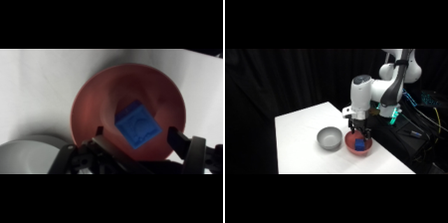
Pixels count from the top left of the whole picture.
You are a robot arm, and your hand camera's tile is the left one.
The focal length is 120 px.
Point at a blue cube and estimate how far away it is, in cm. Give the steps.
Location: (138, 125)
Endpoints: (123, 135), (149, 115)
Span in the image = √((149 − 123)² + (135 − 115)²) = 33 px
Actual span ≈ 5.0 cm
Depth = focal length × actual span / span in the image = 120 × 5.0 / 33 = 18.2 cm
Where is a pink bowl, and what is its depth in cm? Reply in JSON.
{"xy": [89, 106], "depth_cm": 21.6}
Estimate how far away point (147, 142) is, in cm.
23.6
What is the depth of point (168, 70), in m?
0.23
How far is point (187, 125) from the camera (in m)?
0.25
